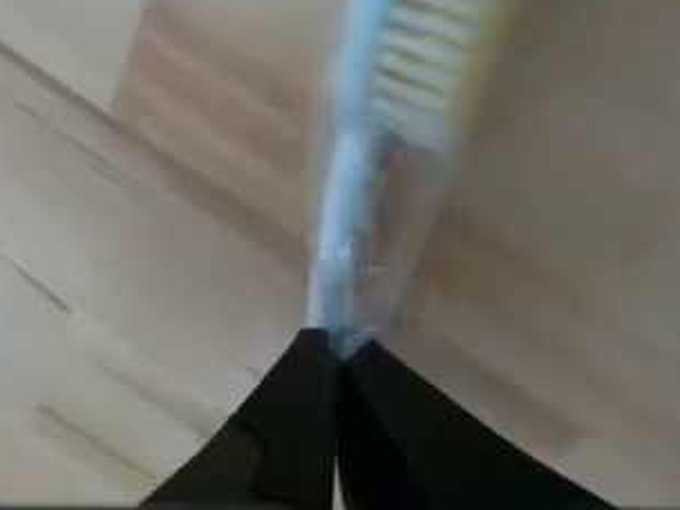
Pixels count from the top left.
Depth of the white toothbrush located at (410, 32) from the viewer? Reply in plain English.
3.6 inches.
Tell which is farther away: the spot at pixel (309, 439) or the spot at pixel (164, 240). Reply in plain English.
It would be the spot at pixel (164, 240).
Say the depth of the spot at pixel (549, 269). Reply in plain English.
It's 4.1 inches away.
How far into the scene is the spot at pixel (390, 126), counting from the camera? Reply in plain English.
It's about 4.0 inches away.
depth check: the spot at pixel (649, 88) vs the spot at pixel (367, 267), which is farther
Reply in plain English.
The spot at pixel (367, 267), by depth.
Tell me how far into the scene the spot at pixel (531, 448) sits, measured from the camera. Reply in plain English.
The depth is 4.7 inches.
